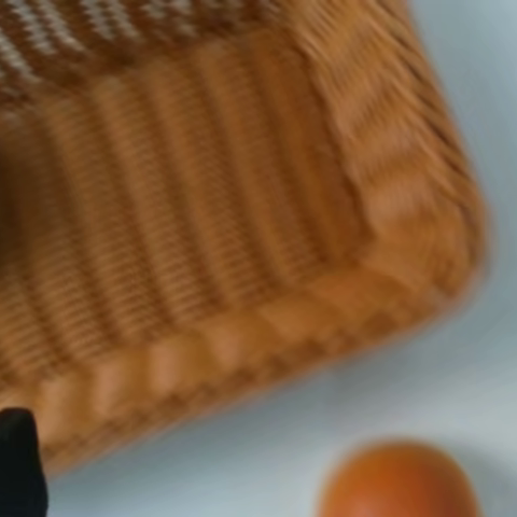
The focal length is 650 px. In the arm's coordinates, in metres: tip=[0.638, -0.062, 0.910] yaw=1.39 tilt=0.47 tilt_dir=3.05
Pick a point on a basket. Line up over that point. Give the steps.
Basket: pixel (203, 199)
Spot straight below the gripper: (281, 361)
Gap right in the image ≈ -0.037 m
Gap up in the image ≈ 0.073 m
Image right, in the arm's axes = (cos(yaw), sin(yaw)) = (cos(1.39), sin(1.39)) = (0.180, 0.984)
Image up, in the arm's axes = (-sin(yaw), cos(yaw)) = (-0.984, 0.180)
Move = gap right * image right + gap up * image up = -0.037 * (0.180, 0.984) + 0.073 * (-0.984, 0.180) = (-0.078, -0.023) m
Target = tip + move = (0.638, -0.062) + (-0.078, -0.023) = (0.560, -0.085) m
Distance to move = sqrt((-0.078)^2 + (-0.023)^2) = 0.081 m
Lined up before moving (within 0.02 m)? 0.081 >= 0.02, so no
